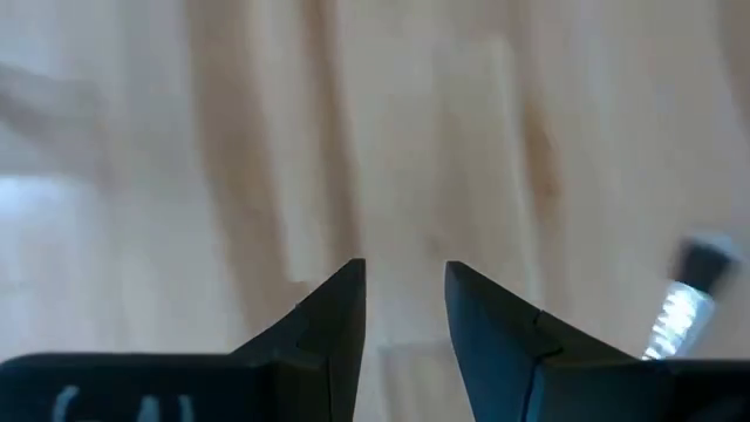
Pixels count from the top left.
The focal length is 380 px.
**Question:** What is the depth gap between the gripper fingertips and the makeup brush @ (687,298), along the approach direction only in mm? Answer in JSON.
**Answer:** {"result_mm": 60}

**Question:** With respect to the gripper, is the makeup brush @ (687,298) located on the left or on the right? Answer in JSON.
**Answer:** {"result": "right"}

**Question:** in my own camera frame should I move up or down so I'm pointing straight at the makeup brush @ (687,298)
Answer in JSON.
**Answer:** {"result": "down"}

